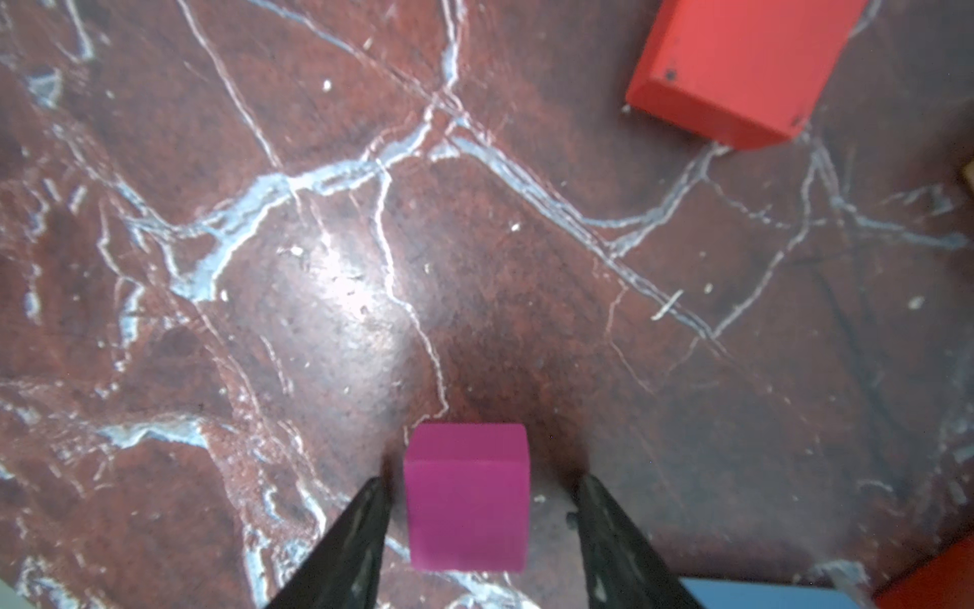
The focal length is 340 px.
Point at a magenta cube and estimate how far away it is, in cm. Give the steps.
Position in the image: (468, 462)
Edges: (406, 497), (529, 497)
Apparent size = 529 − 406 = 123 px
Physical size ≈ 2.9 cm
Distance from the camera = focal length × physical size / apparent size = 340 × 2.9 / 123 = 8.0 cm
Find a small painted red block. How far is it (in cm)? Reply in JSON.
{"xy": [735, 66], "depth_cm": 6.0}
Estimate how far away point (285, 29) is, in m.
0.074
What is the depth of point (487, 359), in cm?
8.9
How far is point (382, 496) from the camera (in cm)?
9.2
